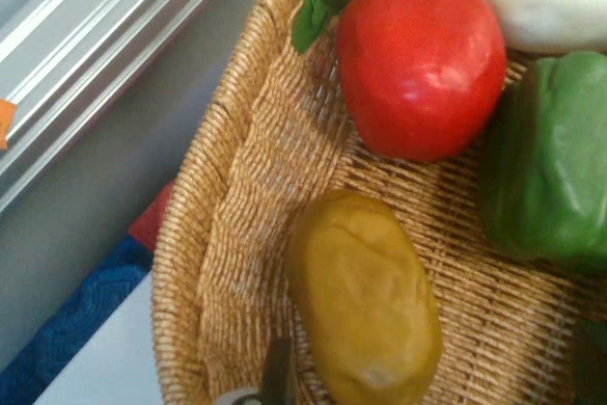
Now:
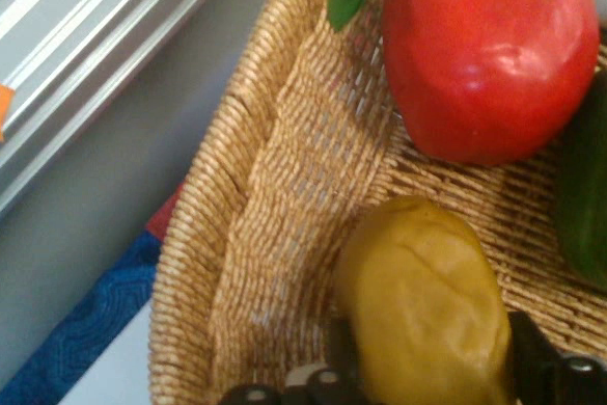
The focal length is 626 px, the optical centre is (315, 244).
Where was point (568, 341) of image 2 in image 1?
[491, 302]
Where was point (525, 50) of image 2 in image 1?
[446, 68]
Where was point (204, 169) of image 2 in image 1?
[195, 161]
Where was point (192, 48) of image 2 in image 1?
[172, 67]
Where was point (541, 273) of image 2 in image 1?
[469, 249]
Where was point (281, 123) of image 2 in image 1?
[255, 126]
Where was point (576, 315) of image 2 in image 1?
[497, 281]
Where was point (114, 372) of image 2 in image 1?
[114, 340]
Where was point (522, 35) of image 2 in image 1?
[443, 57]
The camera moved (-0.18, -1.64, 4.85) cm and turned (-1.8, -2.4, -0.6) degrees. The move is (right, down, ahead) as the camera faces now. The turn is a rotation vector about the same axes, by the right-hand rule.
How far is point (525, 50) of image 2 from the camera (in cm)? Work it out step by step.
In image 1: (446, 68)
Lens distortion: small
With the camera's turn undone = (446, 68) rotated by (1.8, 2.4, 0.6) degrees = (477, 46)
Shift in x = 477 - 525 = -48 px
Pixels from centre = 477 - 315 = 162 px
Depth = (focal length · move right - pixels from centre · move ahead) / shift = (626 · (-0.18) - 162 · 4.85) / (-48) = (-112.68 - 785.7) / (-48) = -898.38 / (-48) = 18.7 cm
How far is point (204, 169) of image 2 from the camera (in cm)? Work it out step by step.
In image 1: (195, 161)
Lens distortion: small
With the camera's turn undone = (195, 161) rotated by (1.8, 2.4, 0.6) degrees = (222, 140)
Shift in y = 140 - 169 = -29 px
Pixels from centre = 140 - 244 = -104 px
Depth = (focal length · move down - pixels from centre · move ahead) / shift = (626 · (-1.64) - (-104) · 4.85) / (-29) = (-1026.64 - (-504.4)) / (-29) = -522.24 / (-29) = 18.0 cm
